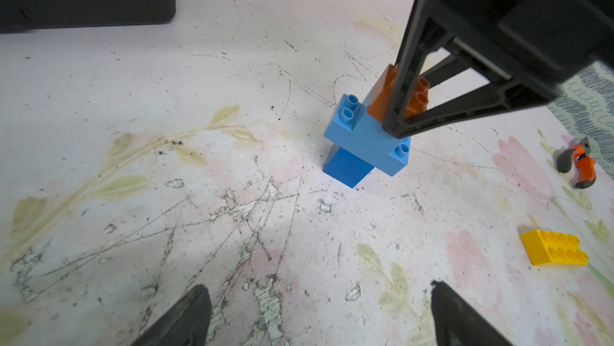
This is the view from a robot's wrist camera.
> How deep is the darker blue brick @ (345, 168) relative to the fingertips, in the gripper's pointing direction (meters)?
Looks like 0.120 m.
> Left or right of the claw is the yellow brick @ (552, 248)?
right
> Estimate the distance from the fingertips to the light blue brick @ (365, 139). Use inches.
4.2 in from the fingertips.
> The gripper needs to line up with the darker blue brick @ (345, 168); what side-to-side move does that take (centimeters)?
Should be 2.0 cm right.
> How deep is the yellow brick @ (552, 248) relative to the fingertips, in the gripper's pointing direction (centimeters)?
Looks like 12.7 cm.
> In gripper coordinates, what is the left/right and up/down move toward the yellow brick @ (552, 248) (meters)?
Move 0.244 m right and 0.106 m down.
